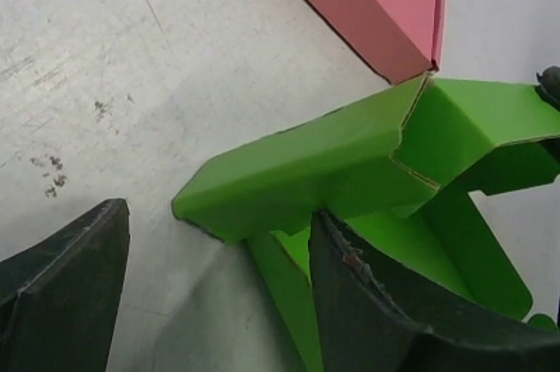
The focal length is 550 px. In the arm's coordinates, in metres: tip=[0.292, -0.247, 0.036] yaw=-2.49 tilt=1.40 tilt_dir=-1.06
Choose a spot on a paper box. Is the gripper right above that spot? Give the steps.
Paper box: at (392, 161)
Spot straight below the gripper: (167, 236)
Error right in the picture: about 0.009 m
Error up in the picture: about 0.002 m
Picture right, in the arm's axes = (cos(yaw), sin(yaw)) = (cos(-2.49), sin(-2.49)) = (-0.795, -0.606)
Picture up, in the arm's axes = (-sin(yaw), cos(yaw)) = (0.606, -0.795)
Move = error right * picture right + error up * picture up = 0.009 * (-0.795, -0.606) + 0.002 * (0.606, -0.795) = (-0.006, -0.007) m
Goal = tip + move = (0.292, -0.247) + (-0.006, -0.007) = (0.286, -0.254) m
Distance to move = sqrt((-0.006)^2 + (-0.007)^2) = 0.009 m
Lined up (within 0.02 m)? 0.009 < 0.02, so yes
